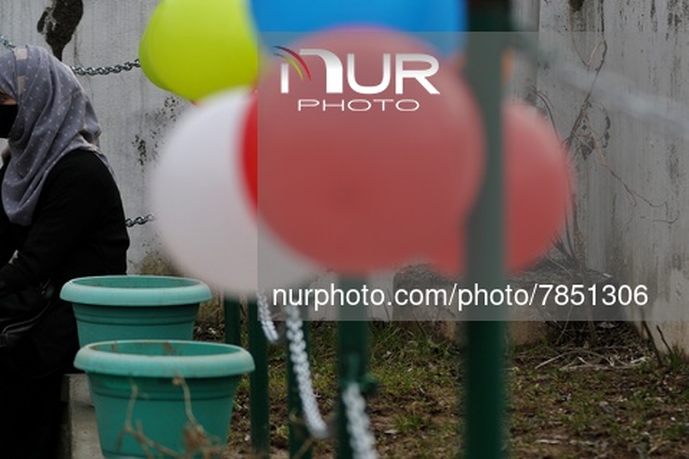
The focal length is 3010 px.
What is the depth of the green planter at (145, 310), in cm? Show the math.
Edge pixels: (61, 298), (210, 288)
Actual size ≈ 38.9 cm
Apparent size = √((210 − 61)² + (298 − 288)²) = 149 px
Depth = focal length × actual size ÷ apparent size = 3010 × 38.9 ÷ 149 = 785.8 cm
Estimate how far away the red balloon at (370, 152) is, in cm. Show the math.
Edge pixels: (368, 30), (368, 272)
Actual size ≈ 30.8 cm
Apparent size = 272 − 30 = 242 px
Depth = focal length × actual size ÷ apparent size = 3010 × 30.8 ÷ 242 = 383.1 cm
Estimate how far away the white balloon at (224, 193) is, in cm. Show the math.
Edge pixels: (188, 109), (254, 294)
Actual size ≈ 30.9 cm
Apparent size = √((254 − 188)² + (294 − 109)²) = 196 px
Depth = focal length × actual size ÷ apparent size = 3010 × 30.9 ÷ 196 = 474.5 cm
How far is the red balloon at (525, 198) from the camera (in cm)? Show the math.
Edge pixels: (534, 108), (452, 275)
Actual size ≈ 25.1 cm
Apparent size = √((534 − 452)² + (275 − 108)²) = 186 px
Depth = focal length × actual size ÷ apparent size = 3010 × 25.1 ÷ 186 = 406.2 cm
